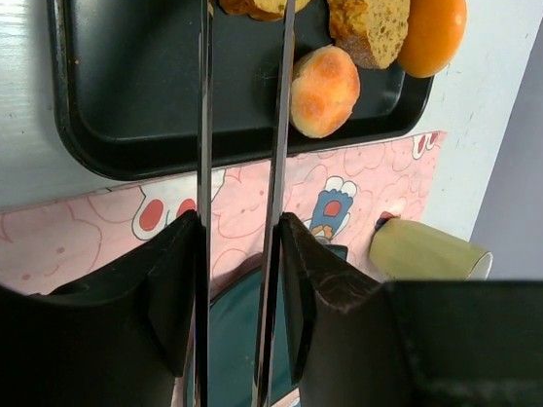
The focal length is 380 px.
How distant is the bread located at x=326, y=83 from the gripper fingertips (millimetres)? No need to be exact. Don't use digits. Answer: one hundred forty-nine millimetres
